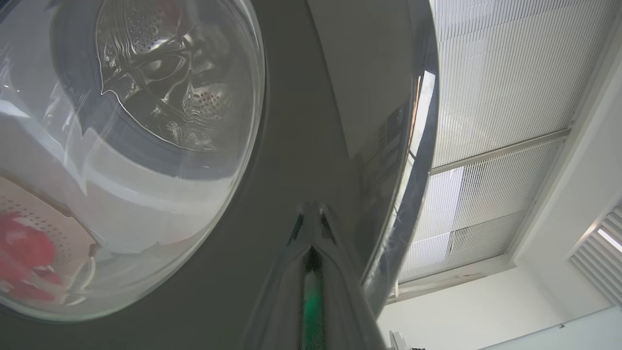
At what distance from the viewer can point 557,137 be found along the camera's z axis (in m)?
1.63
